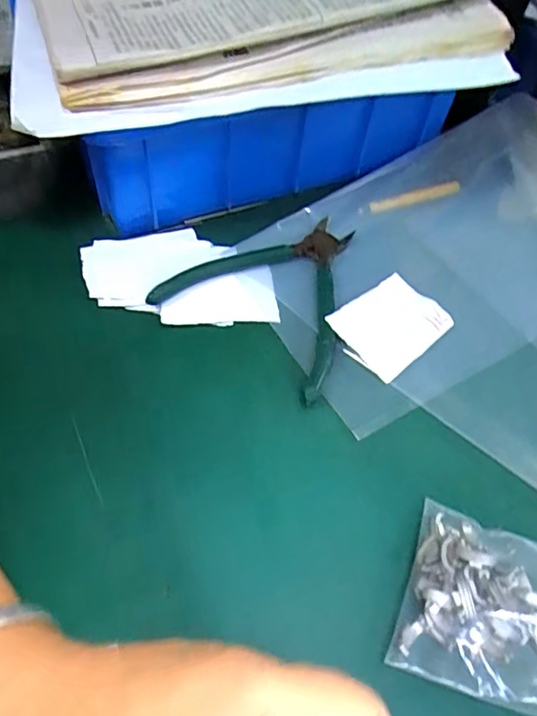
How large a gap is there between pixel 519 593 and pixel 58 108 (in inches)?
13.33

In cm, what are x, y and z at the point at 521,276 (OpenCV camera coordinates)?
(17.1, -5.5, 36.3)

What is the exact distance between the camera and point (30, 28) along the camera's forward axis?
37.4cm

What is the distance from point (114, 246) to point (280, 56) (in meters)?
0.158

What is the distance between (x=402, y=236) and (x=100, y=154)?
0.208 m

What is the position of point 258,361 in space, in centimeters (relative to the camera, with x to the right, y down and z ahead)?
(-0.6, 0.2, 32.2)

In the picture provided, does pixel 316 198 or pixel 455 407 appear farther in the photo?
pixel 316 198

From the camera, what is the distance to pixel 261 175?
1.232ft

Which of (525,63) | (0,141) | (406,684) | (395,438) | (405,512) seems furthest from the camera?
(525,63)

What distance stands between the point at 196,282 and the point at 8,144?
0.458 feet

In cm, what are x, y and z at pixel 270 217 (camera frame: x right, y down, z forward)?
(0.1, -9.9, 38.0)

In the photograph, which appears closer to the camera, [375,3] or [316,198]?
[375,3]

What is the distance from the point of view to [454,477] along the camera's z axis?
284mm

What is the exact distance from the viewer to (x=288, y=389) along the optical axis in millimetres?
310

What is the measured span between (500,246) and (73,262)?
313 mm

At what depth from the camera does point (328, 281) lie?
345 mm

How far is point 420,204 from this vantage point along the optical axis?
1.337ft

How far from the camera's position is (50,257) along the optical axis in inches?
15.67

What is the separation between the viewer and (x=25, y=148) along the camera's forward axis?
324mm

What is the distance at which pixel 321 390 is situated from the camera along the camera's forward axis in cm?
30.4

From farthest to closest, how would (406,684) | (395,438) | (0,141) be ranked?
(0,141) > (395,438) > (406,684)

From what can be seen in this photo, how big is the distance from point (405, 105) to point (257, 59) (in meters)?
0.119

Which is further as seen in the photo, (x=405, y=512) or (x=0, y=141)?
(x=0, y=141)
